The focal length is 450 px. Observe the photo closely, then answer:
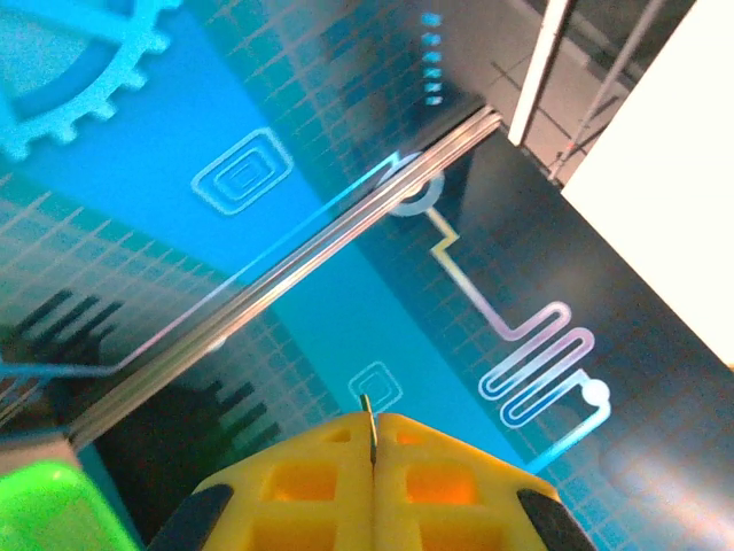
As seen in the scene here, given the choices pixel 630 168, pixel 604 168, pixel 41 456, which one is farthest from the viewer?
pixel 604 168

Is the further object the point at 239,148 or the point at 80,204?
the point at 239,148

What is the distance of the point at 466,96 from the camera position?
729mm

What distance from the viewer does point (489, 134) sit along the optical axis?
2.648ft

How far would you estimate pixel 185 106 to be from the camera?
406 mm

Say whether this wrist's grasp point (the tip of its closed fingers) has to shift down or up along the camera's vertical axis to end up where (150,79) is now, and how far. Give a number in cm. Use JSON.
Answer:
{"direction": "up", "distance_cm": 19.5}

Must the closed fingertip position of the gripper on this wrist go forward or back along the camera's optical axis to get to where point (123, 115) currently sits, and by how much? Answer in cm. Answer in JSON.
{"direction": "forward", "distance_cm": 28.2}

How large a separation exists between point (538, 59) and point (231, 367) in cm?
228.4

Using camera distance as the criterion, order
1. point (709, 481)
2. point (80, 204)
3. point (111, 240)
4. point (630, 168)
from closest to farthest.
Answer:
point (80, 204), point (111, 240), point (709, 481), point (630, 168)

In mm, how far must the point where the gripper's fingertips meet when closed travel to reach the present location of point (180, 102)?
400

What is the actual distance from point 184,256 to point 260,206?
124mm

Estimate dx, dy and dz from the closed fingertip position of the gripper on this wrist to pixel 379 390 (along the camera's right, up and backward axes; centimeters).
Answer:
(1.9, -16.1, -66.2)

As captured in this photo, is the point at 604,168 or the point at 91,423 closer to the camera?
the point at 91,423

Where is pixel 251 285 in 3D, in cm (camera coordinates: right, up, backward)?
(-20.4, -1.8, -79.3)

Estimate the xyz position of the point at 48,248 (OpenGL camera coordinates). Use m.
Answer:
(-0.317, 0.026, -0.440)

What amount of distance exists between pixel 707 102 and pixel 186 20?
2081 millimetres

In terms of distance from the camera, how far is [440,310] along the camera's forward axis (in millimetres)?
763

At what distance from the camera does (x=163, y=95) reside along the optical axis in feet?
1.26

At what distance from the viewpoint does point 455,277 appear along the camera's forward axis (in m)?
0.77

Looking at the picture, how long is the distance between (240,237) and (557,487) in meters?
0.61

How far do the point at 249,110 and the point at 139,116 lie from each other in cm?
11.2

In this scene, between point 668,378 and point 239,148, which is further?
point 668,378

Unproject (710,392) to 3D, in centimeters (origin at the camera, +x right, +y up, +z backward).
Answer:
(52.2, -17.8, -67.0)

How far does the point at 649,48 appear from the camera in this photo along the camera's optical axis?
2216 mm

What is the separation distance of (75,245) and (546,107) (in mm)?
3193

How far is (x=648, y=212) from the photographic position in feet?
7.92

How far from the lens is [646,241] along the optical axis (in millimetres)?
2587
